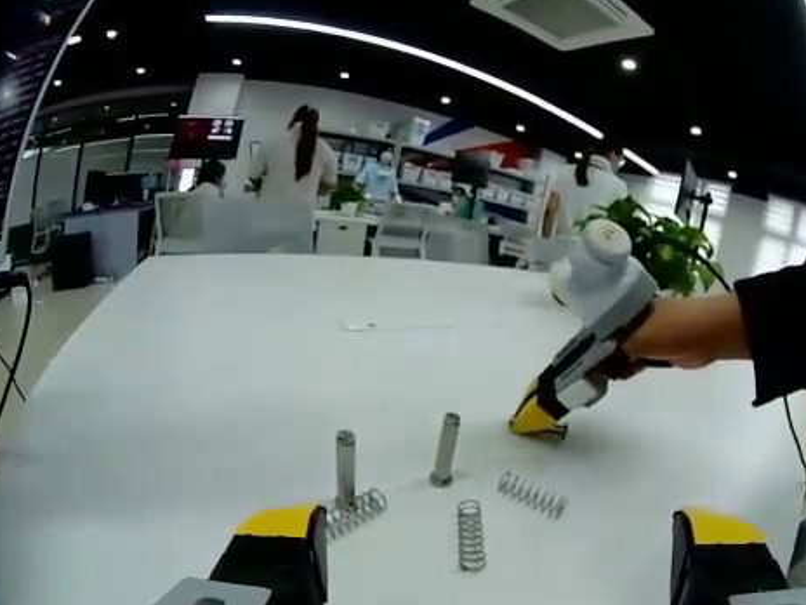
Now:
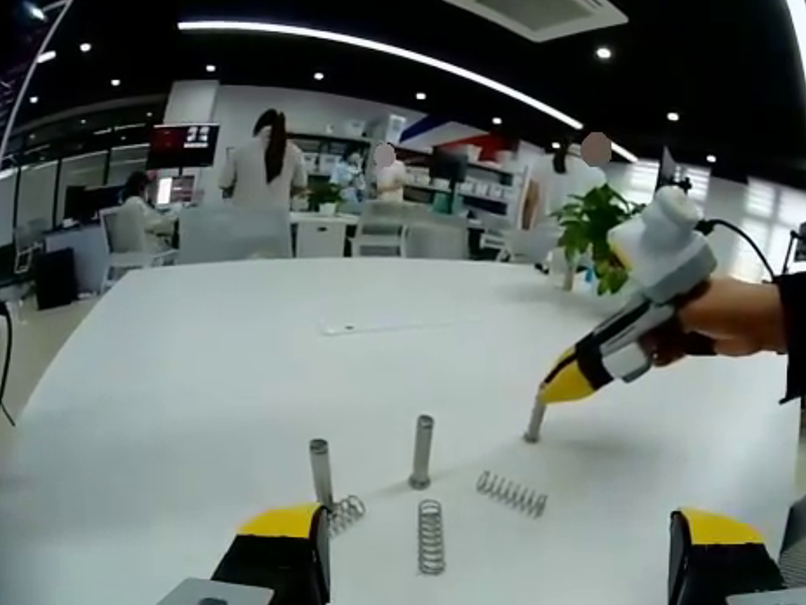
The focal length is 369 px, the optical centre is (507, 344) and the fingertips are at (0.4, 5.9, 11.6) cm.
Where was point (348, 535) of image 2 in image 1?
[368, 529]
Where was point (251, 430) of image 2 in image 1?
[270, 420]
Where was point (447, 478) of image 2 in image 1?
[469, 477]
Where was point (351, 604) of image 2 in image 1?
[367, 598]
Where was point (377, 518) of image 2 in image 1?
[397, 514]
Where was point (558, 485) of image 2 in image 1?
[576, 488]
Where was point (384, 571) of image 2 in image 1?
[402, 566]
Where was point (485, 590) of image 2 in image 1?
[502, 588]
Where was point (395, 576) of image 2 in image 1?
[411, 572]
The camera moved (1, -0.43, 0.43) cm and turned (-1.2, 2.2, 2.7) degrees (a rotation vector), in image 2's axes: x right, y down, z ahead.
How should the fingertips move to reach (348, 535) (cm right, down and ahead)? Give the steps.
In image 1: (368, 529)
Lens distortion: too large to triangulate
Depth by eye ≈ 19.5 cm
Right of the camera ≈ -10.0 cm
Down from the camera ≈ 12.0 cm
From the fingertips = (right, down, depth) − fingertips = (-10.0, 12.0, 19.5) − (0.4, 5.9, 11.6) = (-10.4, 6.1, 7.9) cm
Is that point where the fingertips would close? no
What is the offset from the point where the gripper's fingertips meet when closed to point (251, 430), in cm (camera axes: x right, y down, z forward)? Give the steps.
In image 1: (270, 420)
Lens distortion: too large to triangulate
Depth by eye ≈ 25.6 cm
Right of the camera ≈ -22.1 cm
Down from the camera ≈ 7.4 cm
From the fingertips = (right, down, depth) − fingertips = (-22.1, 7.4, 25.6) − (0.4, 5.9, 11.6) = (-22.5, 1.5, 14.0) cm
Is that point where the fingertips would close? no
